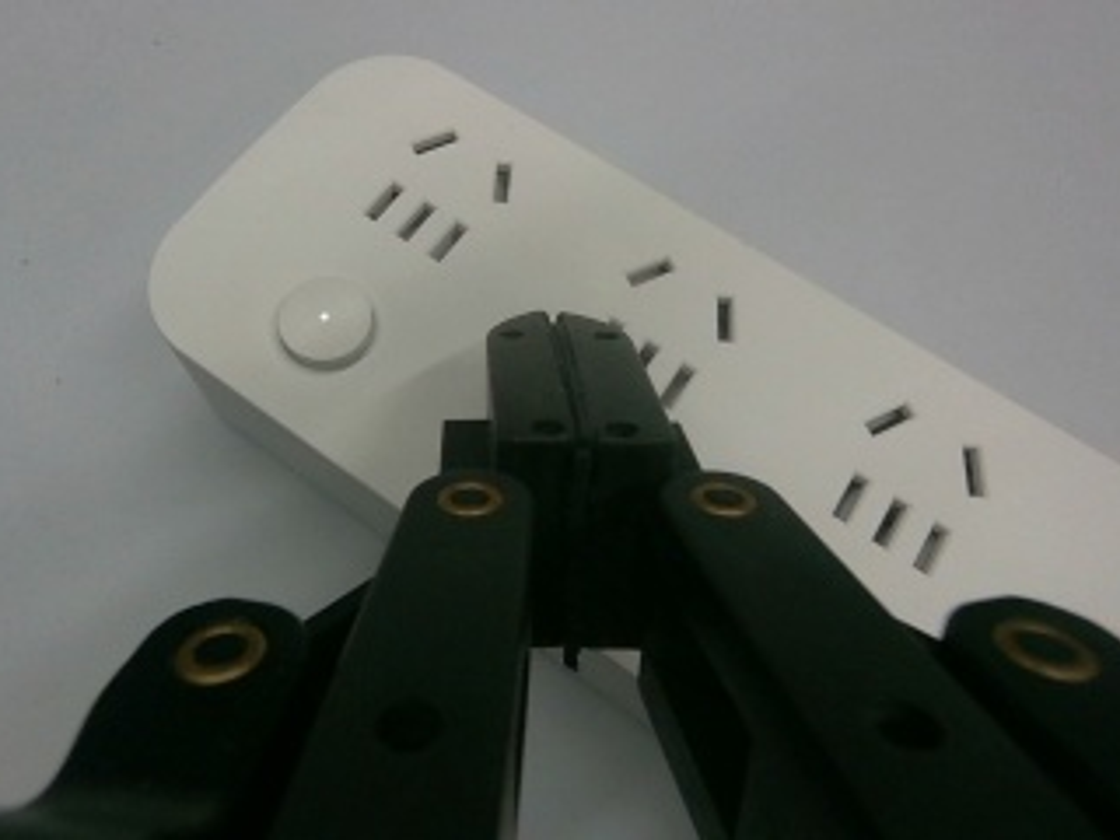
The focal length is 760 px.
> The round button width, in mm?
14 mm
